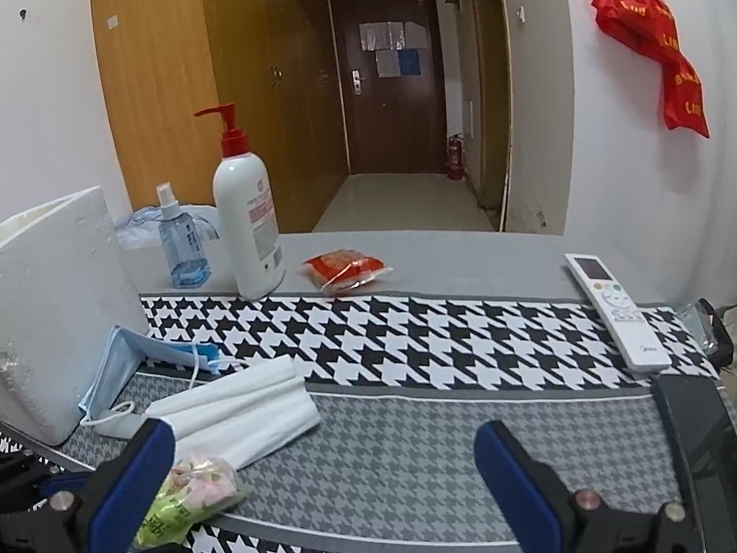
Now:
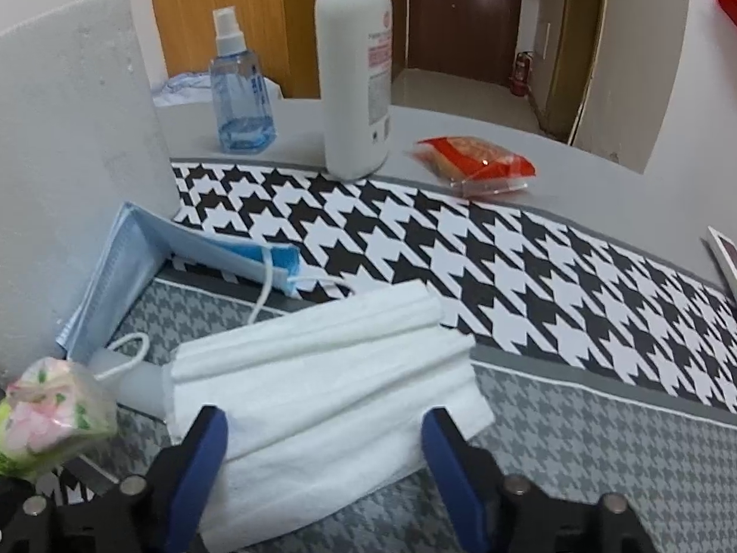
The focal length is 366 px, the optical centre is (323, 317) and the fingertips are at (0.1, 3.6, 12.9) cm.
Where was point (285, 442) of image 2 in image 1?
[203, 437]
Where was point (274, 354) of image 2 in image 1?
[199, 401]
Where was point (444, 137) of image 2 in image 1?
[319, 256]
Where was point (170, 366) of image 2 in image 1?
[145, 413]
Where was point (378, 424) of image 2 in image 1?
[251, 425]
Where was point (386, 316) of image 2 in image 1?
[261, 376]
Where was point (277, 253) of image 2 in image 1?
[201, 347]
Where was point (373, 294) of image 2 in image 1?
[259, 365]
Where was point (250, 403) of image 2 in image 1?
[184, 422]
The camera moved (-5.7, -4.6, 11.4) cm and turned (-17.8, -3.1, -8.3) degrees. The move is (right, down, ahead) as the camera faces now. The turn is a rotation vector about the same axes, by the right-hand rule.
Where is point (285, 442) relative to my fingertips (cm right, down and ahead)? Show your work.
Match in image 1: (203, 437)
Lens distortion: small
With the camera's turn undone = (203, 437) rotated by (17.8, 3.1, 8.3) degrees = (222, 303)
Shift in y = 303 − 442 = -139 px
Pixels from centre = 303 − 317 = -14 px
Depth = (focal length × move down − pixels from centre × move ahead) / shift = (366 × (-4.6) − (-14) × 11.4) / (-139) = (-1683.6 − (-159.6)) / (-139) = -1524 / (-139) = 11.0 cm
Right of the camera ≈ -1.2 cm
Down from the camera ≈ 3.9 cm
From the fingertips = (right, down, depth) − fingertips = (-1.2, 3.9, 11.0) − (0.1, 3.6, 12.9) = (-1.3, 0.3, -1.9) cm
Between the fingers? yes
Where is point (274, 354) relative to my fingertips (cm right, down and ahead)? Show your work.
Match in image 1: (199, 401)
Lens distortion: too large to triangulate
Estimated depth ≈ 14.4 cm
Right of the camera = (x − centre x) × depth / focal length = (274 − 323) × 14.4 / 366 = -1.9 cm
Down from the camera = (y − centre y) × depth / focal length = (354 − 317) × 14.4 / 366 = 1.5 cm
From the fingertips = (right, down, depth) − fingertips = (-1.9, 1.5, 14.4) − (0.1, 3.6, 12.9) = (-2.0, -2.1, 1.5) cm
Between the fingers? no
